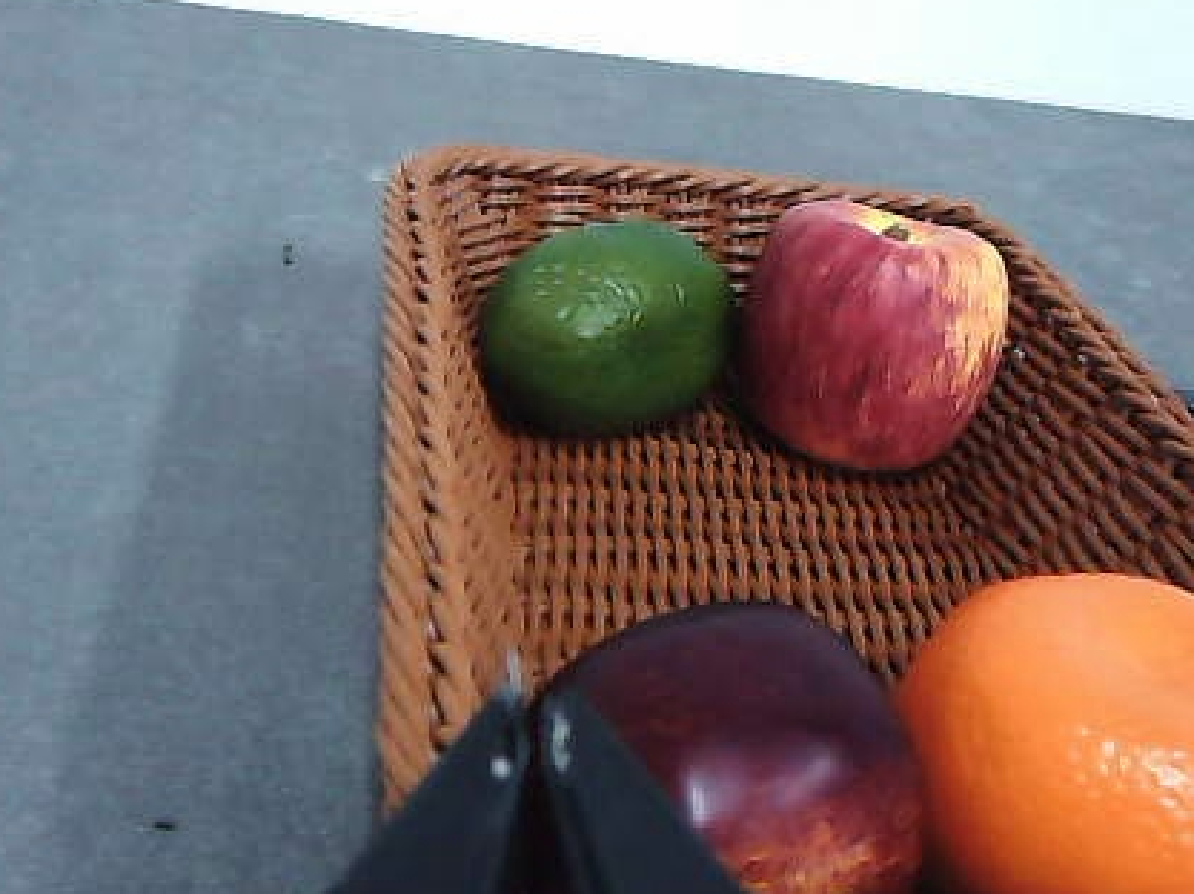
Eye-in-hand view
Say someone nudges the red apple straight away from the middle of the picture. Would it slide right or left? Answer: Right.
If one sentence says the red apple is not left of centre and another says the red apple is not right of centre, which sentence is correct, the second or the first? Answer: The first.
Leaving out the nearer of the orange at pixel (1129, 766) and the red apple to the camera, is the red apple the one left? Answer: Yes.
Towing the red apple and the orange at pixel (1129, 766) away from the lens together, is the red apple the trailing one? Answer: No.
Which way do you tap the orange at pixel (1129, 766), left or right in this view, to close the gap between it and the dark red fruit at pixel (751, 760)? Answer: Left.
